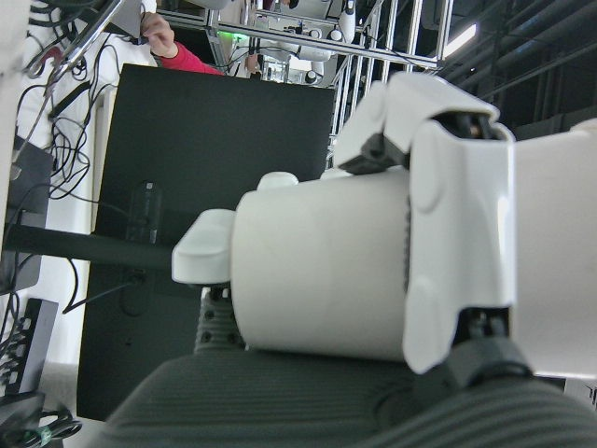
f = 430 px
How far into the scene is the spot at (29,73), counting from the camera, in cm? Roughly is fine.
44 cm.
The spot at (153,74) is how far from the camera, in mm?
Its depth is about 625 mm.
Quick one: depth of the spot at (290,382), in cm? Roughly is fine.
About 9 cm from the camera.
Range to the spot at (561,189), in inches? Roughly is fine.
Around 3 in.
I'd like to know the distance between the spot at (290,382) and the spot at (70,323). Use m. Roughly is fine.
Approximately 0.83 m.
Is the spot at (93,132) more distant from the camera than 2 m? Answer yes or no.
No
